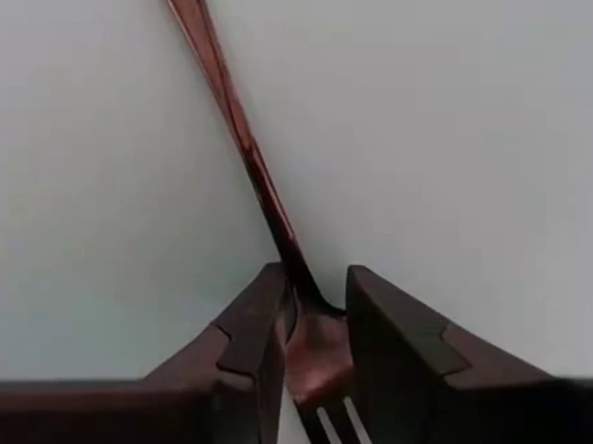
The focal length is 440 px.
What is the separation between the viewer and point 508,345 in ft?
0.385

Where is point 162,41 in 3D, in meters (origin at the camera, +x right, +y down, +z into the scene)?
(-0.030, -0.040, 0.095)

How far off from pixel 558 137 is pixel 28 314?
0.135 m

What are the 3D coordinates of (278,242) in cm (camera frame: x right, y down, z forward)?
(-0.4, 0.5, 10.4)

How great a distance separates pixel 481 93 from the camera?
11.0 centimetres

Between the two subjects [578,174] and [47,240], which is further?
[578,174]

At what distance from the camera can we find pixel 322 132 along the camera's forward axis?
10.3 centimetres

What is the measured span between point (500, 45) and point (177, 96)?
79 millimetres

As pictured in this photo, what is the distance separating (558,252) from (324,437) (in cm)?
7.7

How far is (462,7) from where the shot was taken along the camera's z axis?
10.8cm

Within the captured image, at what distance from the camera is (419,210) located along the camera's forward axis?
4.32 inches

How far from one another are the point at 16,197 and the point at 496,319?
0.390 feet

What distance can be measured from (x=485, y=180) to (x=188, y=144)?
7.3 centimetres

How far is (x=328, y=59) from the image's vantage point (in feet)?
0.336

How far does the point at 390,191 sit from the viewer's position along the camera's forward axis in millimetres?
108

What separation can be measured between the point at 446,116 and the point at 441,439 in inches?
2.94

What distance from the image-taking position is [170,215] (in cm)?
9.8

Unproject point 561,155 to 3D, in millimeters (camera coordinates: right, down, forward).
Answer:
(67, -17, 116)

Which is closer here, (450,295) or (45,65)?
(45,65)

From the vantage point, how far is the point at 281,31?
10.0cm
